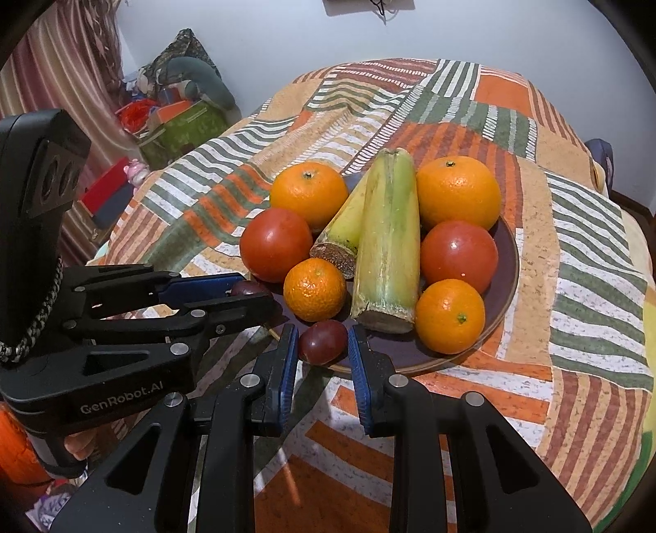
**So how far away from us is the point at <346, 359> in this picture? [metres] Digits only.**
0.121

**Distance of the point at <445, 99> from the lens? [metres] Digits only.**
0.313

**Which is more close to camera, the point at <486, 164> or the point at <266, 113>?**
point at <486, 164>

**Please tell me whether the point at <262, 236> or the point at <153, 85> is farther from the camera.**
point at <153, 85>

**How far from the camera would you say the point at <377, 302> is? [metres] Digits only.**
0.113

**Between the point at <346, 359> and the point at <153, 85>, what's the distance? [metres] Digits only.**
1.848

